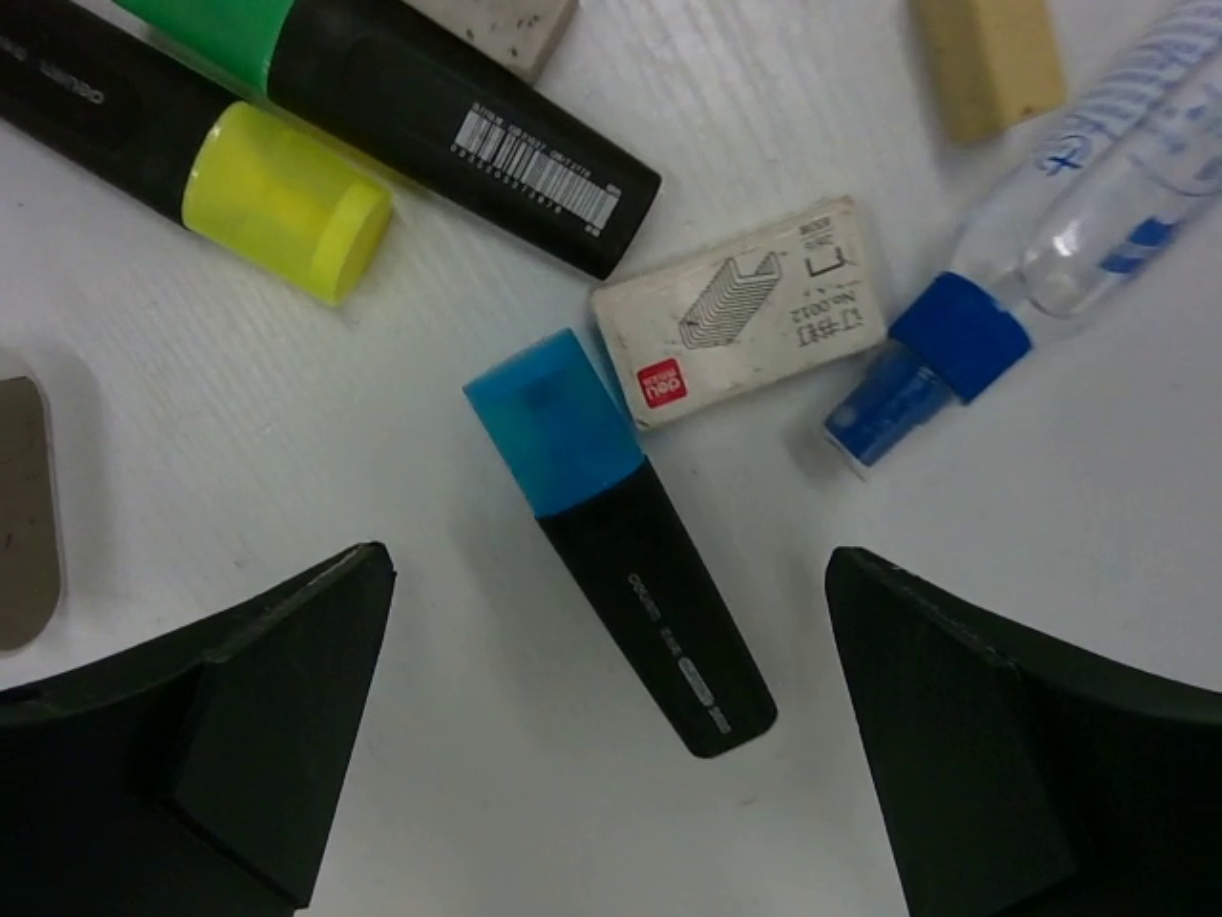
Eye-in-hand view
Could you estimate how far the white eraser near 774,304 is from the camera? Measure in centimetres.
14.6
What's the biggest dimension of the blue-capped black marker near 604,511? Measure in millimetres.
103
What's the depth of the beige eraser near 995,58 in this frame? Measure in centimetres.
12.9
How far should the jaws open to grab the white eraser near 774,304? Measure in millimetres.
28
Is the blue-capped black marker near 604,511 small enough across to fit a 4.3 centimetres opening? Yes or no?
Yes.
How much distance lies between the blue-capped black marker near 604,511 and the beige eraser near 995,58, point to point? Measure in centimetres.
10.9
